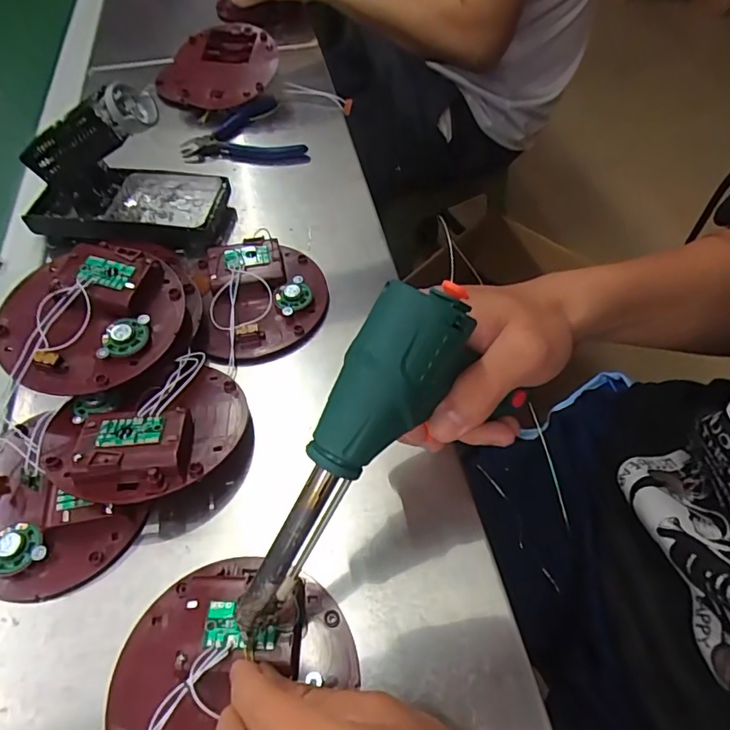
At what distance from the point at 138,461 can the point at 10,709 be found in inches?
5.27

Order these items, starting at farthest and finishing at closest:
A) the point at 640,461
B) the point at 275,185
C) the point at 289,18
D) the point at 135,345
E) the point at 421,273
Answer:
the point at 421,273
the point at 289,18
the point at 275,185
the point at 640,461
the point at 135,345

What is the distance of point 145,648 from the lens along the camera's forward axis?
0.888 ft

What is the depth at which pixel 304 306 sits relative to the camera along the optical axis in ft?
1.32

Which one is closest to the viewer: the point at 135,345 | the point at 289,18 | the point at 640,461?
the point at 135,345

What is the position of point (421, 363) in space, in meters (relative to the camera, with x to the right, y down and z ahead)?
(0.023, -0.001, 0.211)

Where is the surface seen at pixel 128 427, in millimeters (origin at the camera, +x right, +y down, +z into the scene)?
(-140, 37, 305)

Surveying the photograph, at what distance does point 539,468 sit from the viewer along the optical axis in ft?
1.45

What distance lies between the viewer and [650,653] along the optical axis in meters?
0.37

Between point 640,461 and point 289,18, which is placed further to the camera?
point 289,18

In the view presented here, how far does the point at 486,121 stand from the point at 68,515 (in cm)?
85.4

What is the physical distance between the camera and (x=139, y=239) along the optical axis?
45.3cm

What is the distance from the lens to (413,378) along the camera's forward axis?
0.21 meters

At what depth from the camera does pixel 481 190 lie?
105.7cm

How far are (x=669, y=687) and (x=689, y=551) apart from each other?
0.14 m

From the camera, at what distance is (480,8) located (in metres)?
0.67

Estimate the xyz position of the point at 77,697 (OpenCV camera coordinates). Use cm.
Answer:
(-14.7, 17.0, 26.4)

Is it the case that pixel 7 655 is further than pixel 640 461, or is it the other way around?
pixel 640 461

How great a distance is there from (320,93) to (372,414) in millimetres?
536

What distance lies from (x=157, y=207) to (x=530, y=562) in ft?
1.50

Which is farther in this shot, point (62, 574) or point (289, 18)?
point (289, 18)

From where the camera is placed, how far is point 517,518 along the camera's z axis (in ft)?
1.44

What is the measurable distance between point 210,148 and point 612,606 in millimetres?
569
